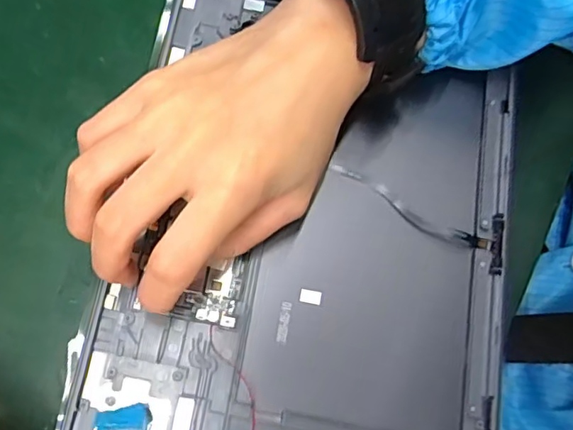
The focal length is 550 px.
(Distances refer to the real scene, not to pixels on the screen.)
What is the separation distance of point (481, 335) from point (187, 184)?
0.140 meters

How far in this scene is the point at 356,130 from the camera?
0.267 metres

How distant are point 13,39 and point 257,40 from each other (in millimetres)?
148

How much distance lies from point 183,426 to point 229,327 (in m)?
0.043

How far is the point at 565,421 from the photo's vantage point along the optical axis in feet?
1.134

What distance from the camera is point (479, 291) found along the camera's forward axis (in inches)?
9.74

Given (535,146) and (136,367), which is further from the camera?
(535,146)

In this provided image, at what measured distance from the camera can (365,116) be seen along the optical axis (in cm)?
27.1

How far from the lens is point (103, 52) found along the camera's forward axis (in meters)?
0.288

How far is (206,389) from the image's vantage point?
21.9 centimetres

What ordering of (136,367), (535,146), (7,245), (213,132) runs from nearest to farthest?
(213,132)
(136,367)
(7,245)
(535,146)

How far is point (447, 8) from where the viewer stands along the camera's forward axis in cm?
23.6

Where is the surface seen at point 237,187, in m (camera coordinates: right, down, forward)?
(-0.017, -0.010, 0.195)

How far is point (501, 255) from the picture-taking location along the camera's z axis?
0.249m

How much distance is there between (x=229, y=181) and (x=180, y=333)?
7.2 cm

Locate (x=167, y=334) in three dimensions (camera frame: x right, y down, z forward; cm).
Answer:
(-5.0, 4.9, 22.3)

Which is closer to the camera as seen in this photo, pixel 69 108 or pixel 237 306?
pixel 237 306

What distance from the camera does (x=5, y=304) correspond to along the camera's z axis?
0.248 meters

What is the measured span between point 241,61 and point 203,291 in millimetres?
95

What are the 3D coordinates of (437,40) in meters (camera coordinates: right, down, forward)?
(0.062, -0.072, 0.243)

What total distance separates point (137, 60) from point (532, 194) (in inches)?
8.32

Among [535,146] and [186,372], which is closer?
[186,372]

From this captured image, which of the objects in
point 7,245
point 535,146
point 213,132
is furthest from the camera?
point 535,146
